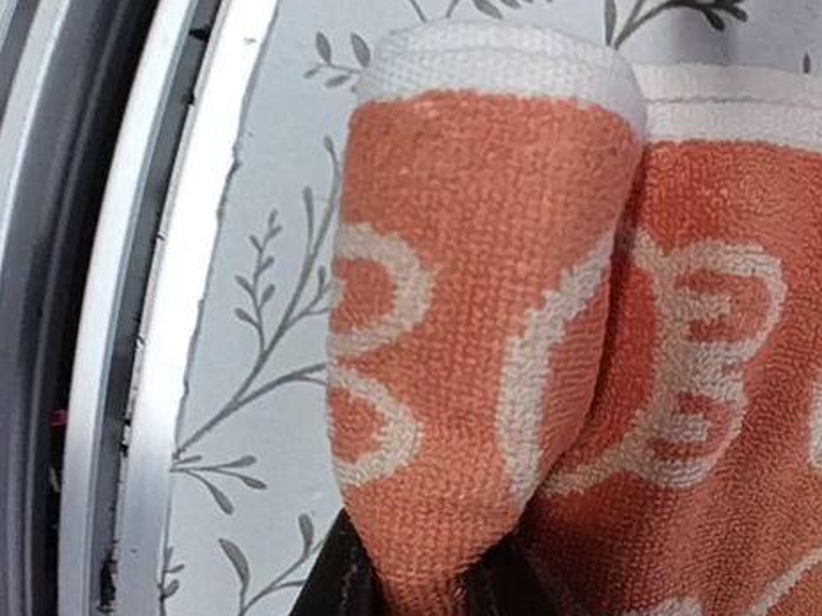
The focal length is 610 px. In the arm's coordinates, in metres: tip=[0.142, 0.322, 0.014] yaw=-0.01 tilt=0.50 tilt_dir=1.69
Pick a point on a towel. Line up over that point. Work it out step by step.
Towel: at (656, 308)
Going straight down, the gripper lands at: (425, 507)
Offset right in the image ≈ 0.038 m
Offset up in the image ≈ 0.037 m
Image right, in the arm's axes = (cos(yaw), sin(yaw)) = (cos(-0.01), sin(-0.01)) = (1.000, -0.010)
Image up, in the arm's axes = (-sin(yaw), cos(yaw)) = (0.010, 1.000)
Move = offset right × image right + offset up × image up = 0.038 × (1.000, -0.010) + 0.037 × (0.010, 1.000) = (0.038, 0.037) m
Goal = tip + move = (0.142, 0.322) + (0.038, 0.037) = (0.180, 0.359) m
Length of the move = √(0.038² + 0.037²) = 0.053 m
Lined up to begin with (within 0.02 m)? 0.053 ≥ 0.02, so no
